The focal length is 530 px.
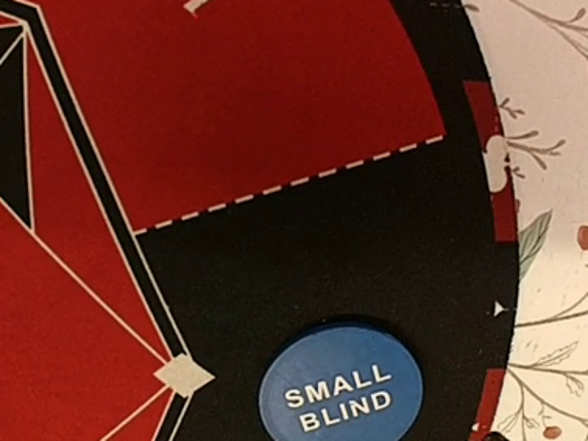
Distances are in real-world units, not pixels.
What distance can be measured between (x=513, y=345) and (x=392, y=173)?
7.0cm

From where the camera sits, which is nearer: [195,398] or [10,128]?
[10,128]

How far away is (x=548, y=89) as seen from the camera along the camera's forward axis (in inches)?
5.45

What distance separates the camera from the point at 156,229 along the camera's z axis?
0.140 m

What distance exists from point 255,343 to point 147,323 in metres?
0.031

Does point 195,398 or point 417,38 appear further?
point 195,398

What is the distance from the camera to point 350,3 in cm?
12.9

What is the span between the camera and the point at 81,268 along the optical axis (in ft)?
0.463

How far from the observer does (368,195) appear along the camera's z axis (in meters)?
0.140

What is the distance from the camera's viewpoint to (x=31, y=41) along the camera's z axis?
12.6 centimetres

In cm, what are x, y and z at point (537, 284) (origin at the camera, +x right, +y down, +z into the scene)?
(7.5, 2.0, 15.2)

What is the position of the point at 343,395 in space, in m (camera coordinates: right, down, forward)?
(0.015, 0.051, 0.150)

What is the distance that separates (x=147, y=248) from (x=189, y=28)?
6.0cm

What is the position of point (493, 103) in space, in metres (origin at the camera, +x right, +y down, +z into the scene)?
(0.055, -0.031, 0.136)

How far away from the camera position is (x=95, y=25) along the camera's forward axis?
4.97 inches

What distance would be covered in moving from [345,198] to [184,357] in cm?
6.4

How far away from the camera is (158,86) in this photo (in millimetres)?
131

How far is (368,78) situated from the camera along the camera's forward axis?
0.437 feet

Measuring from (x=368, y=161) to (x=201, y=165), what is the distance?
0.044 m

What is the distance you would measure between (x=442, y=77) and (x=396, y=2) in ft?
0.075
